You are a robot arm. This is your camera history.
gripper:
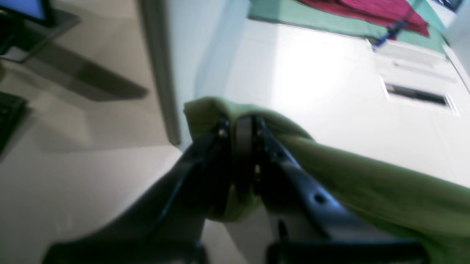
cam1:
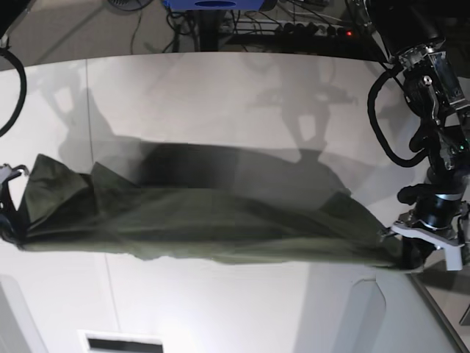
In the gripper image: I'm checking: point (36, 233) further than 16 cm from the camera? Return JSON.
{"value": true}
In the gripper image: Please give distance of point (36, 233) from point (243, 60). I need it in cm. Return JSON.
{"value_cm": 54.5}
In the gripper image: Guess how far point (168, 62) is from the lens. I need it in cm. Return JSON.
{"value_cm": 23.6}
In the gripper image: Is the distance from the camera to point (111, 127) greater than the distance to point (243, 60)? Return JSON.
{"value": false}
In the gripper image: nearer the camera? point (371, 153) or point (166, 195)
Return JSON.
{"value": "point (166, 195)"}
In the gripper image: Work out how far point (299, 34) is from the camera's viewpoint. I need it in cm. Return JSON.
{"value_cm": 65.4}
